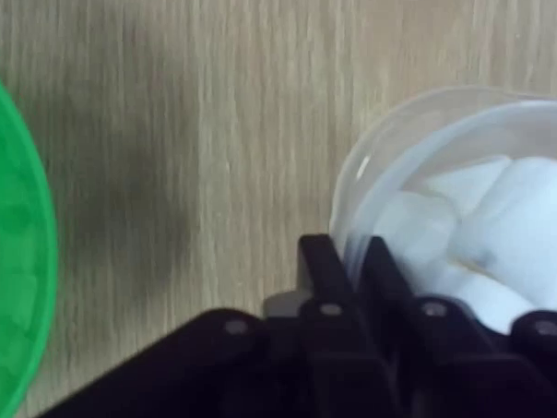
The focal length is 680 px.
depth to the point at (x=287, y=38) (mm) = 241
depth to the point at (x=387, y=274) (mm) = 149
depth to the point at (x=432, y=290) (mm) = 152
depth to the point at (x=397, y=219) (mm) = 159
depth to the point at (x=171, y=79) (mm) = 236
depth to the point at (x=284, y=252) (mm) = 250
